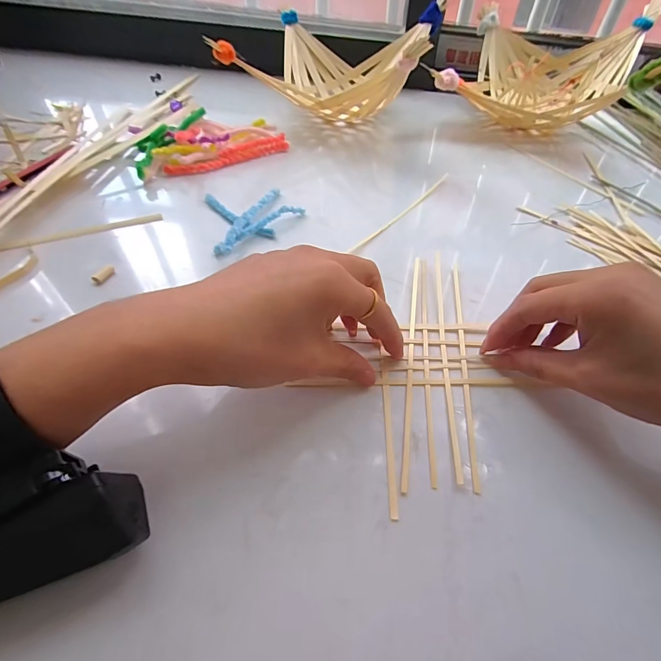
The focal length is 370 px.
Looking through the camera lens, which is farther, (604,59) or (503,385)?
(604,59)

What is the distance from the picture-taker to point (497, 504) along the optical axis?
174 millimetres

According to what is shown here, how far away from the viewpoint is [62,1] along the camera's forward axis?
21.46 inches

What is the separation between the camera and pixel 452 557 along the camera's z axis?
0.16 metres

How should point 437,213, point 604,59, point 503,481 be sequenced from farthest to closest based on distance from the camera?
point 604,59
point 437,213
point 503,481

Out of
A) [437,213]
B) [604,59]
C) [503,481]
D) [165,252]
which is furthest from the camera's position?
[604,59]

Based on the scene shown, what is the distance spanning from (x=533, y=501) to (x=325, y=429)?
111 mm

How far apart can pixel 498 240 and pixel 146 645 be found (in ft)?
1.10

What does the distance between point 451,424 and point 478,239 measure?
0.18 metres

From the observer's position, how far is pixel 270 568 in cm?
16.2

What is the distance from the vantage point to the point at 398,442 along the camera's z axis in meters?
0.20

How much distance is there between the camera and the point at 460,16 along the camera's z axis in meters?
0.56

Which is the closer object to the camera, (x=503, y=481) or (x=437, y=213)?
(x=503, y=481)

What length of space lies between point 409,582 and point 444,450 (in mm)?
63

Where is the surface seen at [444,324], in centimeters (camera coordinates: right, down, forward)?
(7.8, -0.4, 24.6)

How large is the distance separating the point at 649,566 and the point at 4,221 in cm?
44.9

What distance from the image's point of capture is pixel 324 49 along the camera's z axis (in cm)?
49.1

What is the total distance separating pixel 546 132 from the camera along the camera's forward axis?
45.1cm

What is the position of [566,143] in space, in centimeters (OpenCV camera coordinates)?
(29.2, -22.9, 43.7)

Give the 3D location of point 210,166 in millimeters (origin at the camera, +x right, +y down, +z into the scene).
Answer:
(-112, -157, 376)

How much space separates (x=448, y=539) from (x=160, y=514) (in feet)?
0.42

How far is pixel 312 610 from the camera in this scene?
151mm

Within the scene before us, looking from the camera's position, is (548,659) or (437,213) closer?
(548,659)
